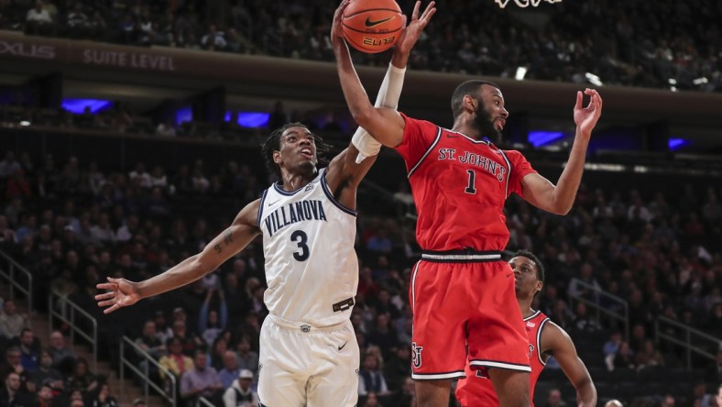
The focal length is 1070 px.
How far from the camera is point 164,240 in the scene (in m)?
18.1

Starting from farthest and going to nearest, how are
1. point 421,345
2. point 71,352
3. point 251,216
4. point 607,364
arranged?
1. point 607,364
2. point 71,352
3. point 251,216
4. point 421,345

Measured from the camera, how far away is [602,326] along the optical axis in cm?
2042

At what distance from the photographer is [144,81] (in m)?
25.1

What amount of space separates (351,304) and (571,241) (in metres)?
16.5

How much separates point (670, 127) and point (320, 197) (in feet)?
84.7

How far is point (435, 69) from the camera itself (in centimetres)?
2547

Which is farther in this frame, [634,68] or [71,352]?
[634,68]

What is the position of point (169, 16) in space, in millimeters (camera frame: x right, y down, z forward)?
(-4211, -4091, 23562)

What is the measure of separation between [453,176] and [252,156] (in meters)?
18.1

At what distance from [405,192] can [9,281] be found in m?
9.31

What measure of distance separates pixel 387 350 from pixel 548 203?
10390mm

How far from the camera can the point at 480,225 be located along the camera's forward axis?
232 inches

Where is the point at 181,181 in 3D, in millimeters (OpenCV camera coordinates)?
(-3476, -418, 20844)

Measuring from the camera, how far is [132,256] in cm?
1672

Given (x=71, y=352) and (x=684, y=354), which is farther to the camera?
(x=684, y=354)

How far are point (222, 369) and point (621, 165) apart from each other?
52.5 feet

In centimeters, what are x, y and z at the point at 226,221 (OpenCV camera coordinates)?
(-241, 32, 1925)

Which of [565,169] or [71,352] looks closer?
[565,169]

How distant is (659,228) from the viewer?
2400 cm

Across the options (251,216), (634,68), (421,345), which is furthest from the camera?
(634,68)

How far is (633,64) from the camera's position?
28.0 metres

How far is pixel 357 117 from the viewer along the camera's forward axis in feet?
18.5
